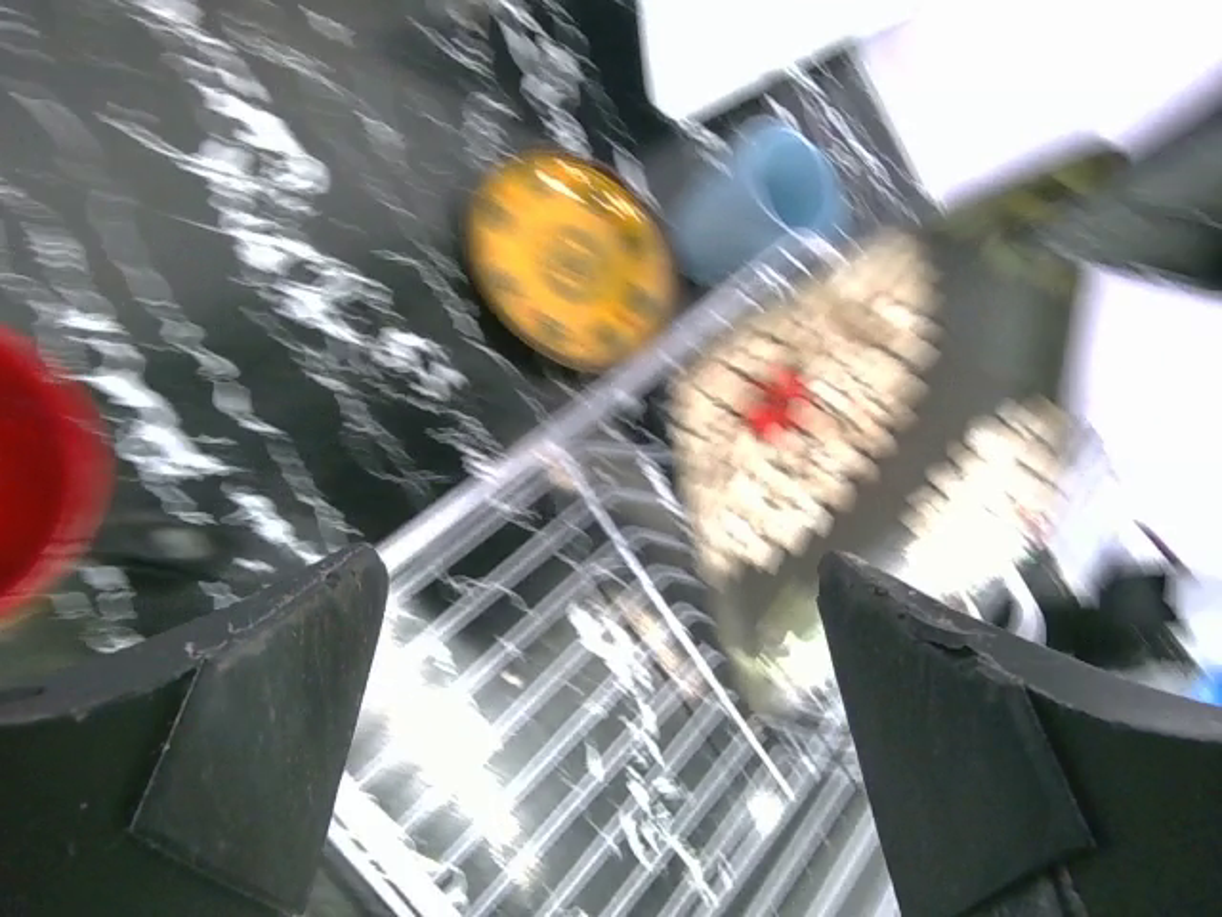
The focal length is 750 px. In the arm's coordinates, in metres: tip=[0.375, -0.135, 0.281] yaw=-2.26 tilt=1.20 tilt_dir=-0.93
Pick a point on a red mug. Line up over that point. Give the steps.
Red mug: at (58, 463)
Where the gripper would land: (324, 624)
Offset right in the image ~ -0.109 m
Offset up in the image ~ 0.043 m
Image right, in the arm's axes = (cos(yaw), sin(yaw)) = (cos(-2.26), sin(-2.26)) = (-0.636, -0.772)
Image up, in the arm's axes = (-sin(yaw), cos(yaw)) = (0.772, -0.636)
Move = offset right * image right + offset up * image up = -0.109 * (-0.636, -0.772) + 0.043 * (0.772, -0.636) = (0.103, 0.057) m
Goal = tip + move = (0.375, -0.135) + (0.103, 0.057) = (0.478, -0.078) m
Length of the move = sqrt(0.103**2 + 0.057**2) = 0.118 m
Lined up before the move (within 0.02 m)? 0.118 >= 0.02, so no
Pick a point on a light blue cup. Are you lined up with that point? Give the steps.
Light blue cup: at (732, 237)
Where the gripper would land: (324, 624)
Offset right in the image ~ 0.213 m
Offset up in the image ~ 0.251 m
Image right, in the arm's axes = (cos(yaw), sin(yaw)) = (cos(-2.26), sin(-2.26)) = (-0.636, -0.772)
Image up, in the arm's axes = (-sin(yaw), cos(yaw)) = (0.772, -0.636)
Move = offset right * image right + offset up * image up = 0.213 * (-0.636, -0.772) + 0.251 * (0.772, -0.636) = (0.058, -0.324) m
Goal = tip + move = (0.375, -0.135) + (0.058, -0.324) = (0.433, -0.459) m
Length of the move = sqrt(0.058**2 + (-0.324)**2) = 0.329 m
Lined up (within 0.02 m)? 0.329 >= 0.02, so no
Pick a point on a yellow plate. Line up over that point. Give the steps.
Yellow plate: at (566, 253)
Where the gripper would land: (324, 624)
Offset right in the image ~ 0.124 m
Offset up in the image ~ 0.242 m
Image right, in the arm's axes = (cos(yaw), sin(yaw)) = (cos(-2.26), sin(-2.26)) = (-0.636, -0.772)
Image up, in the arm's axes = (-sin(yaw), cos(yaw)) = (0.772, -0.636)
Move = offset right * image right + offset up * image up = 0.124 * (-0.636, -0.772) + 0.242 * (0.772, -0.636) = (0.108, -0.250) m
Goal = tip + move = (0.375, -0.135) + (0.108, -0.250) = (0.483, -0.385) m
Length of the move = sqrt(0.108**2 + (-0.250)**2) = 0.272 m
Lined up before the move (within 0.02 m)? 0.272 >= 0.02, so no
